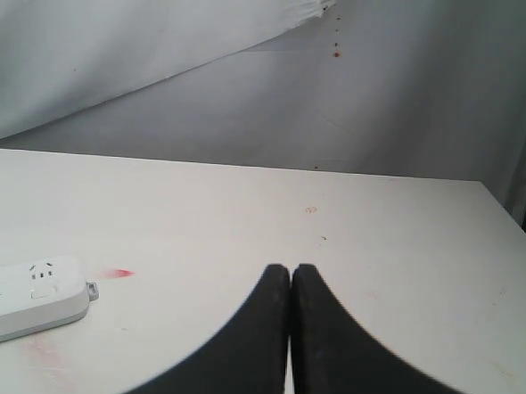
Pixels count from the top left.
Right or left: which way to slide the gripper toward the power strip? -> left
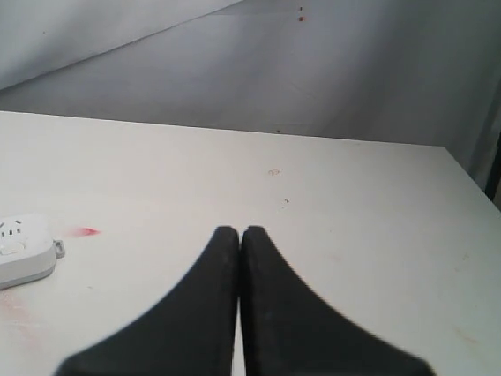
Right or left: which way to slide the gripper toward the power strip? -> left
